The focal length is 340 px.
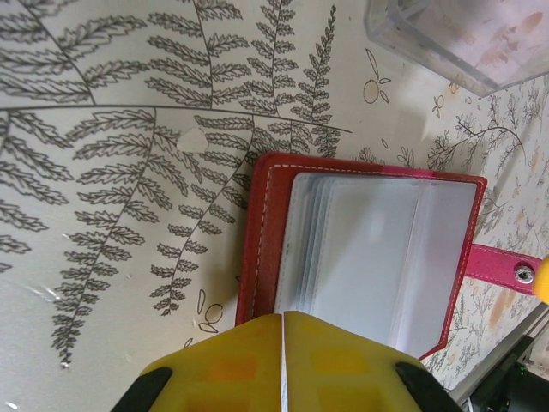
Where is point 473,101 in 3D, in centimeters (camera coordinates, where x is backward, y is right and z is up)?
(-17.1, 10.1, 5.4)

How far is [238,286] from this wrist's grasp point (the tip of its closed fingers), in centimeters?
1.8

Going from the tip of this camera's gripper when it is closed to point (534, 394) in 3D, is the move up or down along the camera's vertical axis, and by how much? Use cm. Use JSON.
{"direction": "down", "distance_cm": 16.3}

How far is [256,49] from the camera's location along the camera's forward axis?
82 millimetres

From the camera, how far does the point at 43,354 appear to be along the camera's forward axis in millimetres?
67

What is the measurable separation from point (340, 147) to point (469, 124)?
4.06 inches

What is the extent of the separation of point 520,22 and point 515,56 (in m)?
0.021

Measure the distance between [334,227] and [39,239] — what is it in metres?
0.072

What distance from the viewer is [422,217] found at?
140mm

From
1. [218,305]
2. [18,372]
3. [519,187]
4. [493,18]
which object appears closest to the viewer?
[18,372]

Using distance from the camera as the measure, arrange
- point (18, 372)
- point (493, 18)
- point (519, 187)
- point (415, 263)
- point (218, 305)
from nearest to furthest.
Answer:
point (18, 372) → point (218, 305) → point (493, 18) → point (415, 263) → point (519, 187)

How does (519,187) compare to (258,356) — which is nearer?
(258,356)

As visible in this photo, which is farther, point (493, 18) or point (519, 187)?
point (519, 187)

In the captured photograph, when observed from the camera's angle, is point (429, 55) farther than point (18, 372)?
Yes

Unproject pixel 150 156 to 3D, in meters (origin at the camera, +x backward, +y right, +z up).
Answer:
(-0.071, -0.027, 0.011)

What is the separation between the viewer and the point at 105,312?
73 millimetres

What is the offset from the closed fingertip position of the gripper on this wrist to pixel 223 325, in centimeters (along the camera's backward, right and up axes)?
(-0.2, -1.7, 0.0)

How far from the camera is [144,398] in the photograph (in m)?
0.055

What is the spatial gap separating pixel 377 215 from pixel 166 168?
0.071m

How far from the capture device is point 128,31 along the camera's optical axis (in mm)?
63

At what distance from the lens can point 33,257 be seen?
0.062 m

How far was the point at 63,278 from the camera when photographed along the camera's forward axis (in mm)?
66

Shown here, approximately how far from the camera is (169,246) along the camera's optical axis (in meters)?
0.079

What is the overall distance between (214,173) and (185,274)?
0.026 meters

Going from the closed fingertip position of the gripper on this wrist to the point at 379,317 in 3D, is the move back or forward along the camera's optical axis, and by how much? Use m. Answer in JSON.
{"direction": "forward", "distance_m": 0.039}

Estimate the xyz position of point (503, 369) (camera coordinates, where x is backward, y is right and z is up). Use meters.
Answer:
(-0.359, 0.245, -0.177)

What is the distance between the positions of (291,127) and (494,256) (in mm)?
169
